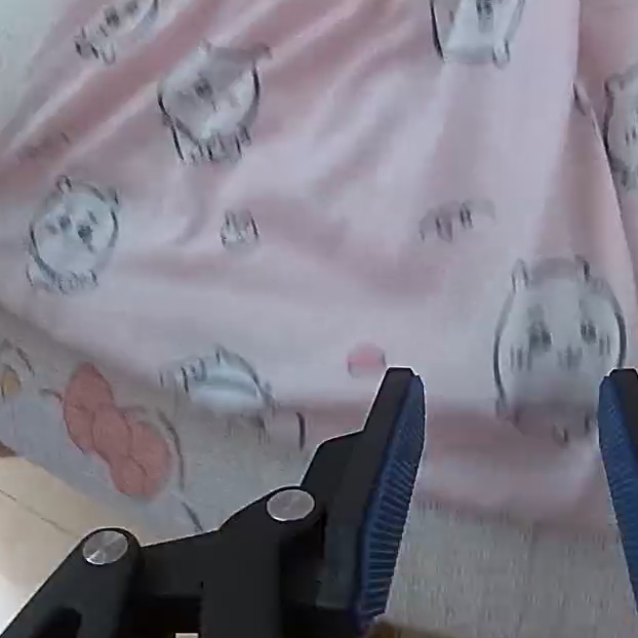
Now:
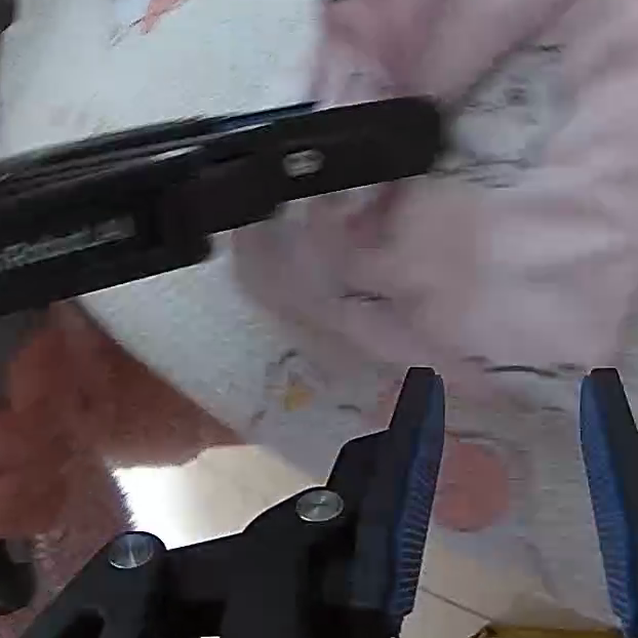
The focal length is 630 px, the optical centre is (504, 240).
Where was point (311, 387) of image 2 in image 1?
[18, 374]
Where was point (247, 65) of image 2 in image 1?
out of view
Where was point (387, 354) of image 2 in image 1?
[67, 332]
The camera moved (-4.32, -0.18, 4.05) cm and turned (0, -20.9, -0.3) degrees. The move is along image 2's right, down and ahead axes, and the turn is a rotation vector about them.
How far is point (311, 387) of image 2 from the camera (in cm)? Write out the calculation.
Match in image 1: (18, 374)
Lens distortion: too large to triangulate
Estimated depth ≈ 18.9 cm
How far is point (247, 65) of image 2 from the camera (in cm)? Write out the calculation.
Match in image 1: out of view, so can't triangulate
Estimated depth ≈ 24.2 cm
